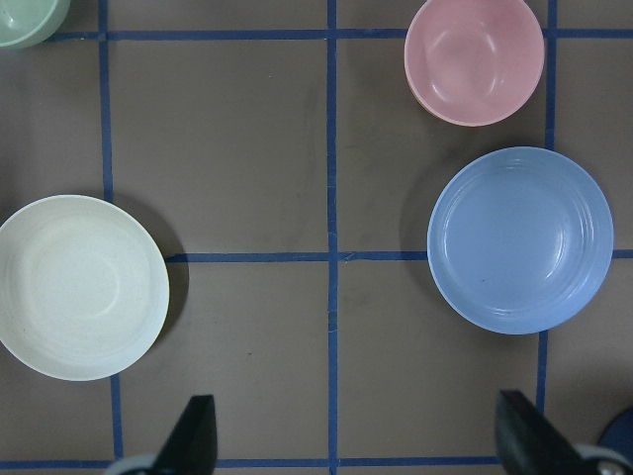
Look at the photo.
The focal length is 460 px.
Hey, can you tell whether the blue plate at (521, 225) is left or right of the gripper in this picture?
right
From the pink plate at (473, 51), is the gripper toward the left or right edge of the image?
left
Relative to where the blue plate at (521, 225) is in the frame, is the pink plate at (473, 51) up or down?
up
